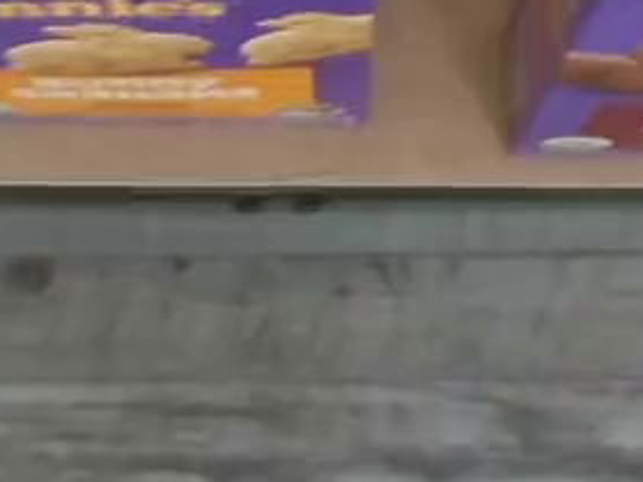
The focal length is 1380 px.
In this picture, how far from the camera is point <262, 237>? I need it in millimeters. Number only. 521
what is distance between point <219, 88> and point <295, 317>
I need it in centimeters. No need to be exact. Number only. 14
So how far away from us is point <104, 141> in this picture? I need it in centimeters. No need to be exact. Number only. 46
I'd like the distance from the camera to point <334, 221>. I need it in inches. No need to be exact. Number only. 21
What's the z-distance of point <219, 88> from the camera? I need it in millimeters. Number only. 394
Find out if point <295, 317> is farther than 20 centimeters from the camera Yes.
